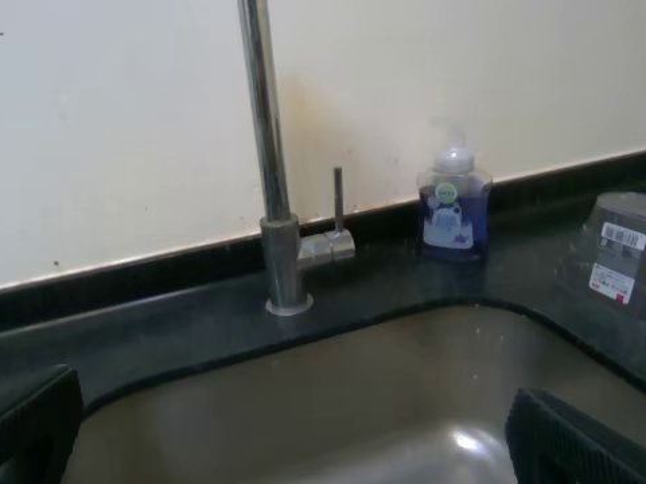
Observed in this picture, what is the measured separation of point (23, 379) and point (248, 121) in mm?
325

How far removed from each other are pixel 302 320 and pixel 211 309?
0.10 m

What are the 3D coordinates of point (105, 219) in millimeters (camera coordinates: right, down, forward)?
(-229, -23, 448)

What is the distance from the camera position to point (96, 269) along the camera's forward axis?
17.80 inches

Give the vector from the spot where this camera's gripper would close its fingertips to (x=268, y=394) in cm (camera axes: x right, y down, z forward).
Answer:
(-4.3, 10.2, 29.7)

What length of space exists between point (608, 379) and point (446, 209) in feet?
0.72

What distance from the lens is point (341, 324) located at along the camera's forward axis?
40.6 cm

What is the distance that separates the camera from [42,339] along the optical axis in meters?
0.42

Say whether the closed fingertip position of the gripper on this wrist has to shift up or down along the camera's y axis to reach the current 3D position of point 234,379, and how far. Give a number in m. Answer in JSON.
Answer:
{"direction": "down", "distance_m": 0.085}

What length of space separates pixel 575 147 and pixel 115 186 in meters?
0.60

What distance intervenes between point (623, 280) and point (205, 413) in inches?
15.02

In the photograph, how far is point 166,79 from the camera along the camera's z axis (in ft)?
1.40

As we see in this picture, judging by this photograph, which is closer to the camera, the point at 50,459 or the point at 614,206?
the point at 50,459

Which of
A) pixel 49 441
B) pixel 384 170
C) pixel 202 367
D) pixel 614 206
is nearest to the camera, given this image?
pixel 49 441

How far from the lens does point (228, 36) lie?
1.430ft

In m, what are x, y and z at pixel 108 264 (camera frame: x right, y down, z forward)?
(-0.232, 0.024, 0.461)

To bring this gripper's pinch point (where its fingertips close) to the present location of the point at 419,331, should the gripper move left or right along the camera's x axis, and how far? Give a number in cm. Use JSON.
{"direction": "right", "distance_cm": 9.9}

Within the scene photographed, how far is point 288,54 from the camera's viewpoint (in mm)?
462

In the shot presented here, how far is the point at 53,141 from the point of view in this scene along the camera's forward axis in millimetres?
408

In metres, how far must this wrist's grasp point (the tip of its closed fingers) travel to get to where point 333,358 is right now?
0.32

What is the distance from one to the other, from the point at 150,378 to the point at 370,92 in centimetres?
37.9

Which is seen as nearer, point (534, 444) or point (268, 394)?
point (534, 444)

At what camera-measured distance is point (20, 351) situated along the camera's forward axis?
15.82 inches

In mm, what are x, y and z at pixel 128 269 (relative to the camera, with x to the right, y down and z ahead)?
(-209, 30, 459)

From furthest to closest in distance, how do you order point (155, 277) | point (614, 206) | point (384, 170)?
point (384, 170)
point (155, 277)
point (614, 206)

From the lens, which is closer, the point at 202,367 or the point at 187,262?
the point at 202,367

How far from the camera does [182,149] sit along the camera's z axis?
0.45m
